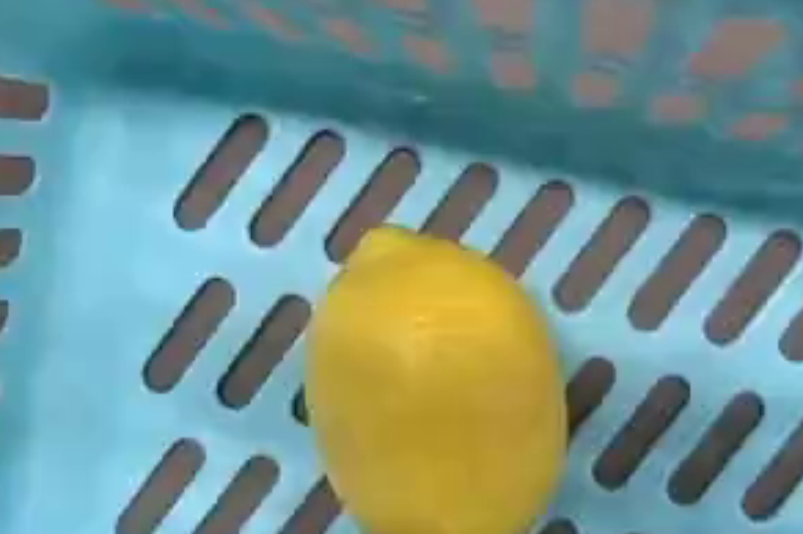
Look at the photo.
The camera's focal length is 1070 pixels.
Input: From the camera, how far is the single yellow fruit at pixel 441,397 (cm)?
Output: 24.6 cm.
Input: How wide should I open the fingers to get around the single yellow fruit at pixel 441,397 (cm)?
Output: 7.4 cm.
